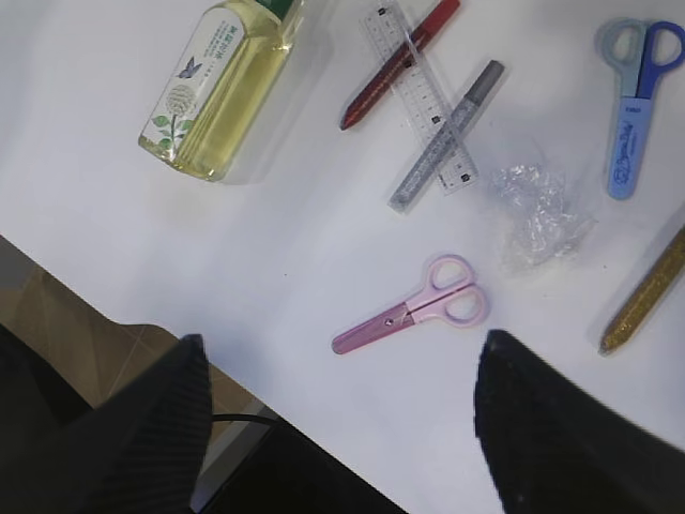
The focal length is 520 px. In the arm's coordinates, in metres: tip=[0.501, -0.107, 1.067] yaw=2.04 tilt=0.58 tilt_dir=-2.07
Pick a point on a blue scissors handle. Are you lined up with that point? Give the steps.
Blue scissors handle: pixel (653, 70)
Where the gripper would land: (465, 284)
Offset right in the image: about 0.125 m
Offset up in the image: about 0.146 m
Image right, in the arm's axes = (cos(yaw), sin(yaw)) = (cos(2.04), sin(2.04)) = (-0.452, 0.892)
Image up, in the arm's axes = (-sin(yaw), cos(yaw)) = (-0.892, -0.452)
Move = offset right * image right + offset up * image up = 0.125 * (-0.452, 0.892) + 0.146 * (-0.892, -0.452) = (-0.187, 0.046) m
New position = tip + move = (0.501, -0.107) + (-0.187, 0.046) = (0.314, -0.061) m
Distance to move = sqrt((-0.187)^2 + 0.046^2) = 0.193 m
Lined up (within 0.02 m)? 0.193 >= 0.02, so no
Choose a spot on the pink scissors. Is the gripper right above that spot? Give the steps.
Pink scissors: pixel (431, 304)
Where the gripper would land: (465, 284)
Offset right in the image: about -0.024 m
Offset up in the image: about -0.015 m
Image right, in the arm's axes = (cos(yaw), sin(yaw)) = (cos(2.04), sin(2.04)) = (-0.452, 0.892)
Image up, in the arm's axes = (-sin(yaw), cos(yaw)) = (-0.892, -0.452)
Move = offset right * image right + offset up * image up = -0.024 * (-0.452, 0.892) + (-0.015) * (-0.892, -0.452) = (0.024, -0.015) m
New position = tip + move = (0.501, -0.107) + (0.024, -0.015) = (0.525, -0.122) m
Distance to move = sqrt(0.024^2 + (-0.015)^2) = 0.028 m
Lined up (within 0.02 m)? 0.028 >= 0.02, so no
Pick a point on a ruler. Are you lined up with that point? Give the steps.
Ruler: pixel (386, 26)
Where the gripper would land: (465, 284)
Offset right in the image: about -0.060 m
Offset up in the image: about 0.204 m
Image right, in the arm's axes = (cos(yaw), sin(yaw)) = (cos(2.04), sin(2.04)) = (-0.452, 0.892)
Image up, in the arm's axes = (-sin(yaw), cos(yaw)) = (-0.892, -0.452)
Move = offset right * image right + offset up * image up = -0.060 * (-0.452, 0.892) + 0.204 * (-0.892, -0.452) = (-0.155, -0.146) m
New position = tip + move = (0.501, -0.107) + (-0.155, -0.146) = (0.346, -0.253) m
Distance to move = sqrt((-0.155)^2 + (-0.146)^2) = 0.213 m
Lined up (within 0.02 m)? 0.213 >= 0.02, so no
